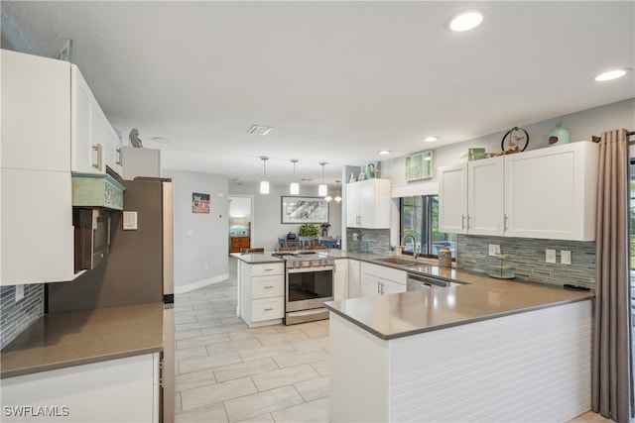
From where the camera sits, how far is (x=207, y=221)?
6695mm

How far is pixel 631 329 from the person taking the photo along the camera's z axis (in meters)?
2.21

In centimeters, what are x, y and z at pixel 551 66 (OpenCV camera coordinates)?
(137, -85, 184)

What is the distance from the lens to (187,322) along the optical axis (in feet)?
14.2

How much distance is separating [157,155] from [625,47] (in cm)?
322

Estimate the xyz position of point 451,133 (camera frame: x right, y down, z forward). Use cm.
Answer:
(143, -83, 334)

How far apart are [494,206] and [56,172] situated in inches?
128

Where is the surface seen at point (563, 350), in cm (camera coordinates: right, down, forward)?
(169, 96, 216)

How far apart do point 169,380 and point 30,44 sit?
2.15 m

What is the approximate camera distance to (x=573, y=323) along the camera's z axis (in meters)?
2.23

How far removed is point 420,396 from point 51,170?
6.52 feet

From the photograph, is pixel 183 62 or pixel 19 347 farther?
pixel 183 62

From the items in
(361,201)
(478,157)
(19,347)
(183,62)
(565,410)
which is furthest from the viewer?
(361,201)

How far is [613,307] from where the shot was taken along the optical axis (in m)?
2.23

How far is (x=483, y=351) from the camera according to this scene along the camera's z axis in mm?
1824

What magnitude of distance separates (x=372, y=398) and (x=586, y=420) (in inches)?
70.0

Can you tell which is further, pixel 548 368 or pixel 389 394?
pixel 548 368

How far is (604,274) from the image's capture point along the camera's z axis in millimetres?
2277

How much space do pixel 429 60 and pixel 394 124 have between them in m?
1.25

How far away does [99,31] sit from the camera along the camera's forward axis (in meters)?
1.52

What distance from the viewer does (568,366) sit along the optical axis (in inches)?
85.8

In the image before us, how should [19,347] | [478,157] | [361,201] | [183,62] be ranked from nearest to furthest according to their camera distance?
[19,347]
[183,62]
[478,157]
[361,201]

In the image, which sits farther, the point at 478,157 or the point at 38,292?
the point at 478,157
